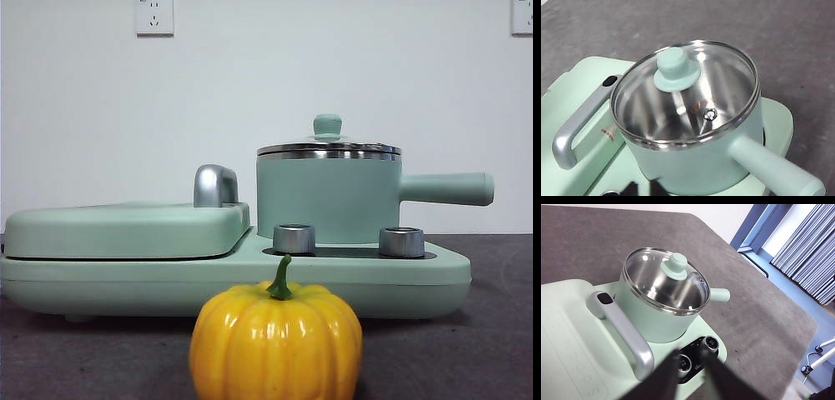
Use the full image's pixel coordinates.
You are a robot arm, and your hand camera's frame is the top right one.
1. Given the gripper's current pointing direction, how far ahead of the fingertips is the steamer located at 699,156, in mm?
184 mm
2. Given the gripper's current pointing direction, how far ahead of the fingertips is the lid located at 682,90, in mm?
232 mm
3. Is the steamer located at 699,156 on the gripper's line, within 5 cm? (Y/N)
N
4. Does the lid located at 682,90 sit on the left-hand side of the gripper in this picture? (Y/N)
N
